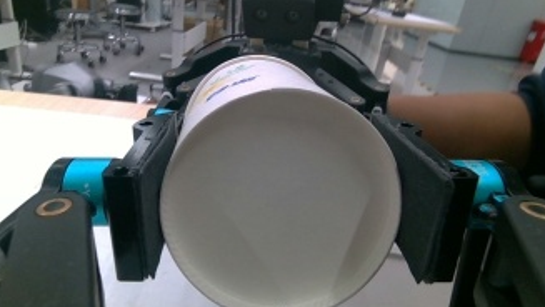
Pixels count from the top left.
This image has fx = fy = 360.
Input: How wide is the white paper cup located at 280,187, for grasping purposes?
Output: 5.6 centimetres
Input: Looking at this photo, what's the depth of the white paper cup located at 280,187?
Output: 8.3 centimetres
